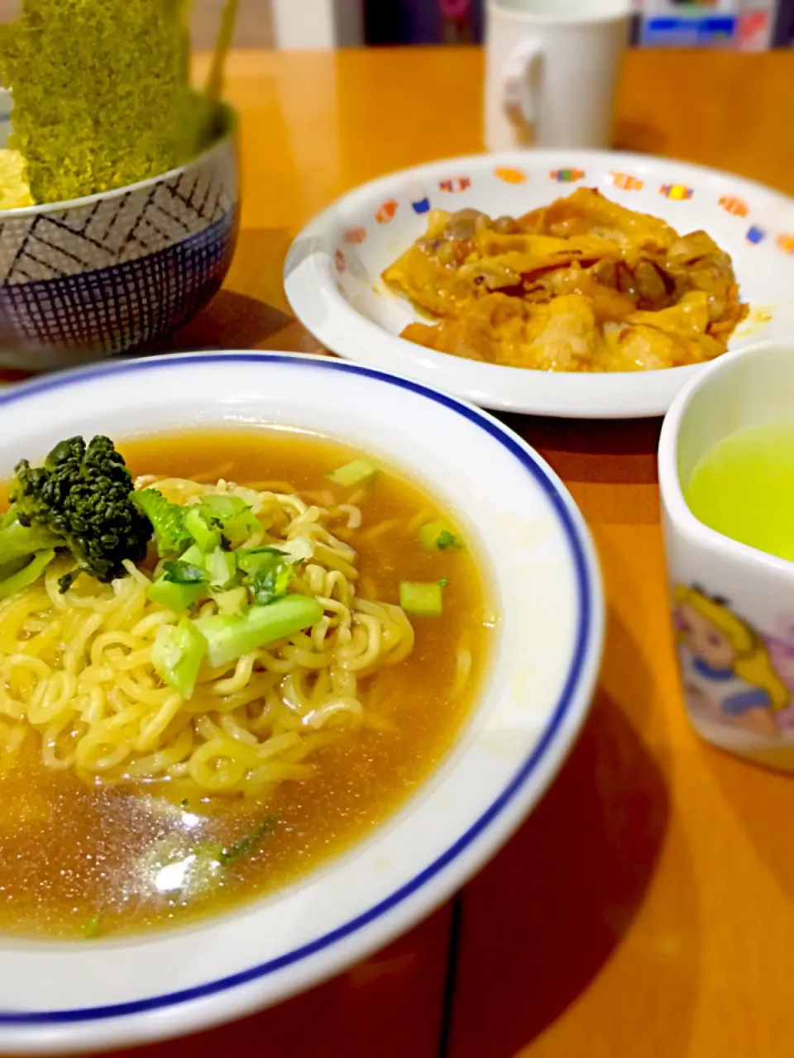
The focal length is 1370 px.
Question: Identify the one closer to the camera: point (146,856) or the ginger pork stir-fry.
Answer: In the comparison between point (146,856) and the ginger pork stir-fry, the closer to the camera is point (146,856).

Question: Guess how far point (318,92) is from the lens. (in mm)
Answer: The depth of point (318,92) is 810 millimetres.

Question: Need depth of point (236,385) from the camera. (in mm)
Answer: Point (236,385) appears at a camera distance of 487 millimetres.

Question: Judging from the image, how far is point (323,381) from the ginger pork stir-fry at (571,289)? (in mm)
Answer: From point (323,381) to the ginger pork stir-fry at (571,289) it is 122 millimetres.

